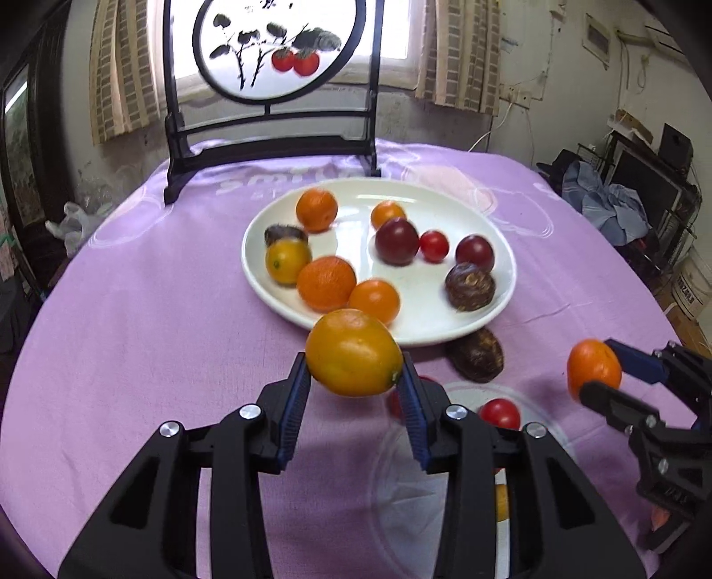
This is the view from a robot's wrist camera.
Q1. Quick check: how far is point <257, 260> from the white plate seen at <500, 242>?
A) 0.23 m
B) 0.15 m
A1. A

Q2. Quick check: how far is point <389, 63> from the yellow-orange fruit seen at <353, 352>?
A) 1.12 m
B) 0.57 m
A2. A

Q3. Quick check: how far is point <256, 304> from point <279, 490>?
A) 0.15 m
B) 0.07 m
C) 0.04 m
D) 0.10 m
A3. A

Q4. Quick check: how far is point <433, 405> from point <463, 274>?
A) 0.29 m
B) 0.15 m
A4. B

